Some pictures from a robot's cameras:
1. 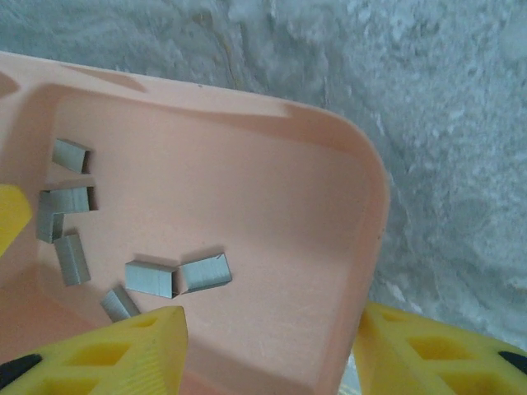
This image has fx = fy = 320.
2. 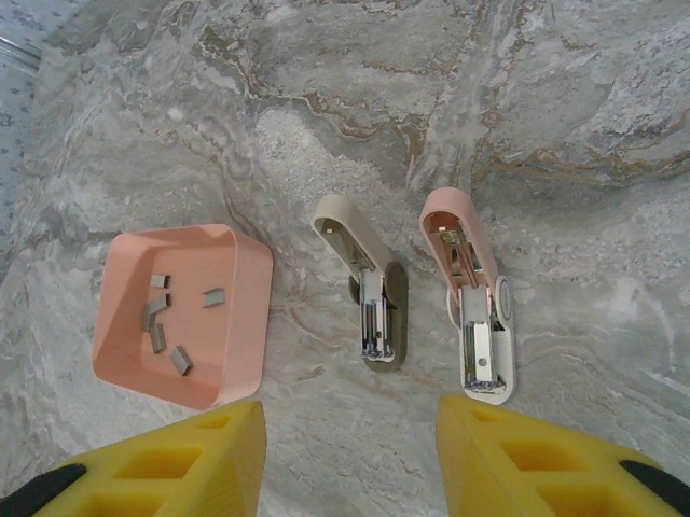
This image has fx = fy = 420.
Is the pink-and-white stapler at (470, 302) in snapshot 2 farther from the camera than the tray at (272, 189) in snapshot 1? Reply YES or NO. YES
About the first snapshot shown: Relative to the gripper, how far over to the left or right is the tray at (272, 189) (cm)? right 0.2
